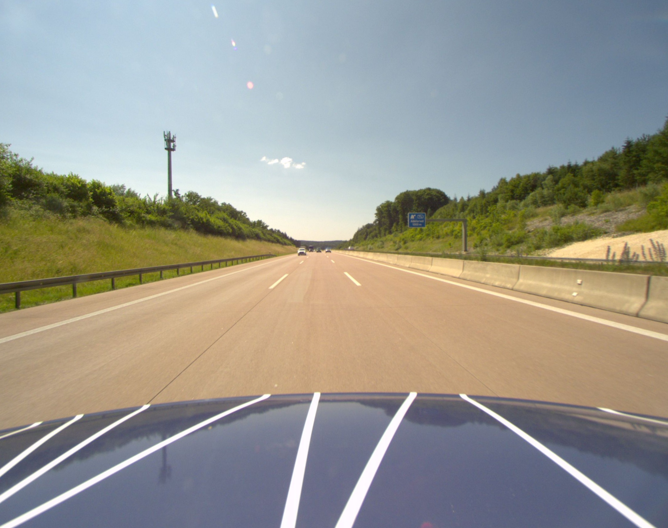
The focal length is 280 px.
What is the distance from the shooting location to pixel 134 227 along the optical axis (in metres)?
28.7

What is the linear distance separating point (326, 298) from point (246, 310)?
257 centimetres

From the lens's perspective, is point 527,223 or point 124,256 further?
point 527,223

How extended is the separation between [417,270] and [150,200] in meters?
42.7

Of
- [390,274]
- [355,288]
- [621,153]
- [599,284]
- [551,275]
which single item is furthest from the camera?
[621,153]

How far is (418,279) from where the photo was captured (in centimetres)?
1372

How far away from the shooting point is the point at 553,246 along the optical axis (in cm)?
4054

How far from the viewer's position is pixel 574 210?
4962 centimetres

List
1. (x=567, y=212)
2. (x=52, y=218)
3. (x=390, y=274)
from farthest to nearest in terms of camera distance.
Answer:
(x=567, y=212) → (x=52, y=218) → (x=390, y=274)

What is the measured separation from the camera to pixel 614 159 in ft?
229

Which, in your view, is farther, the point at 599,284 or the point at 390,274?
the point at 390,274

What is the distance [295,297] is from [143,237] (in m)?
25.2

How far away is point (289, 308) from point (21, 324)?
21.6 ft

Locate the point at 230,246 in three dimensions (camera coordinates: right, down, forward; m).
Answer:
(-18.06, -2.98, 47.69)

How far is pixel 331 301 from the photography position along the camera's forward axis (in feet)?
28.5

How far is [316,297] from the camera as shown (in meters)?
9.61

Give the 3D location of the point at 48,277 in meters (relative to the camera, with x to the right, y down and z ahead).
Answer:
(-13.15, 0.62, 12.29)

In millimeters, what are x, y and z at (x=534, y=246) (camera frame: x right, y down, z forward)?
(28536, -2615, 42603)

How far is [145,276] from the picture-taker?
57.3 feet

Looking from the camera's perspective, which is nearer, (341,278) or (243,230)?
(341,278)

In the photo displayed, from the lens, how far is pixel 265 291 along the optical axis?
1105cm

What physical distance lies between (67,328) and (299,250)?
59.5 meters

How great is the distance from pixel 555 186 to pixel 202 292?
92.0 m
